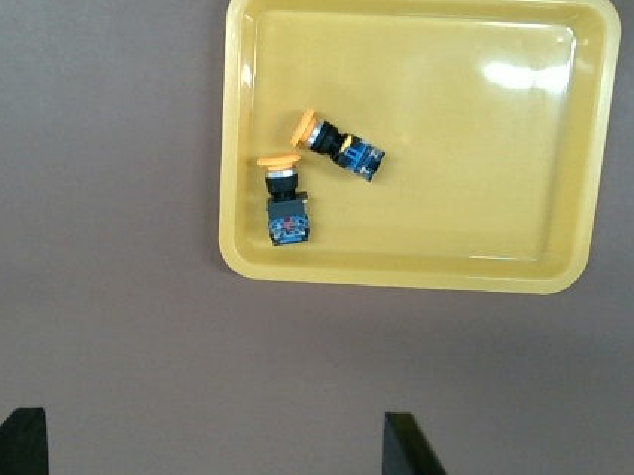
From the viewpoint of this photo, the yellow tray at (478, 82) is 52 cm away.
Compared with the jaws, the yellow tray is off to the right.
According to the wrist camera, the yellow tray sits relative to the claw's center line at 14 cm up.
